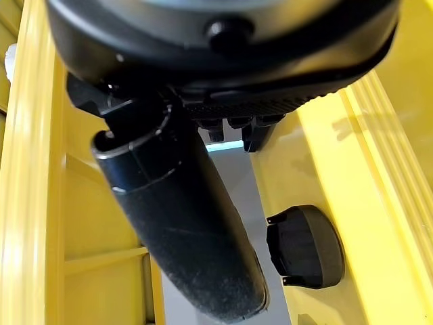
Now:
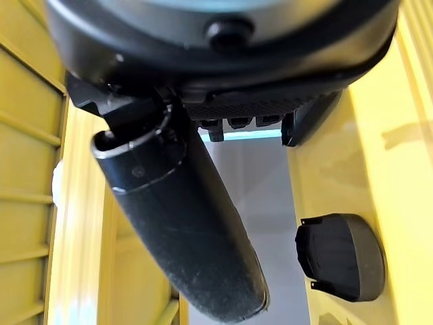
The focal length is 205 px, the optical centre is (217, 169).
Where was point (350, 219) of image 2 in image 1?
[307, 210]
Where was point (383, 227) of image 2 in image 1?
[335, 213]
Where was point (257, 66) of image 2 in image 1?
on the gripper
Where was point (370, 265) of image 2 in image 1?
[329, 250]
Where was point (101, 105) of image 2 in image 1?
on the gripper
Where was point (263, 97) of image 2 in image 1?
on the gripper
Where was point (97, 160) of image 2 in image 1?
on the gripper
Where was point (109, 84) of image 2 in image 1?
on the gripper
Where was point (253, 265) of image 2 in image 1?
on the gripper
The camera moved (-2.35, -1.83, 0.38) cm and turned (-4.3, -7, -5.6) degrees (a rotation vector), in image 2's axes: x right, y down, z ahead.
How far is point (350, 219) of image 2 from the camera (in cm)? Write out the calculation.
Same point in image 1: (307, 210)
Lens distortion: small
Corrected for the turn = (307, 210) rotated by (4.3, 7, 5.6) degrees = (333, 206)
Shift in x = 333 − 350 = -17 px
Pixels from centre = 333 − 217 = 116 px
Depth = (focal length × move right − pixels from centre × move ahead) / shift = (205 × (-2.35) − 116 × 0.38) / (-17) = (-481.75 − 44.08) / (-17) = -525.83 / (-17) = 30.9 cm
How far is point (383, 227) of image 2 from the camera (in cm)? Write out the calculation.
Same point in image 1: (335, 213)
Lens distortion: small
Corrected for the turn = (335, 213) rotated by (4.3, 7, 5.6) degrees = (364, 213)
Shift in x = 364 − 383 = -19 px
Pixels from centre = 364 − 217 = 147 px
Depth = (focal length × move right − pixels from centre × move ahead) / shift = (205 × (-2.35) − 147 × 0.38) / (-19) = (-481.75 − 55.86) / (-19) = -537.61 / (-19) = 28.3 cm
